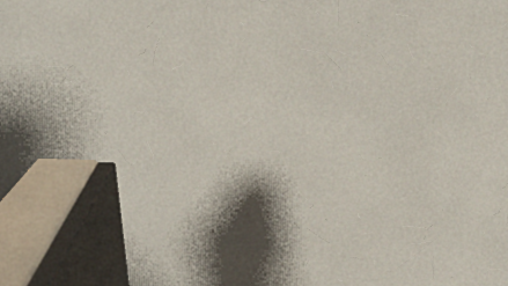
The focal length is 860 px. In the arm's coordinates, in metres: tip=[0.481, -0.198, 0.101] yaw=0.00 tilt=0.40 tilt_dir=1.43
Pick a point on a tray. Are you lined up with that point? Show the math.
Tray: pixel (297, 110)
Spot straight below the gripper: (320, 152)
Gap right in the image ≈ -0.006 m
Gap up in the image ≈ 0.011 m
Image right, in the arm's axes = (cos(yaw), sin(yaw)) = (cos(0.00), sin(0.00)) = (1.000, 0.000)
Image up, in the arm's axes = (-sin(yaw), cos(yaw)) = (0.000, 1.000)
Move = gap right × image right + gap up × image up = -0.006 × (1.000, 0.000) + 0.011 × (0.000, 1.000) = (-0.006, 0.011) m
New position = tip + move = (0.481, -0.198) + (-0.006, 0.011) = (0.475, -0.187) m
Length of the move = √((-0.006)² + 0.011²) = 0.013 m
Lined up (within 0.02 m)? 0.013 < 0.02, so yes
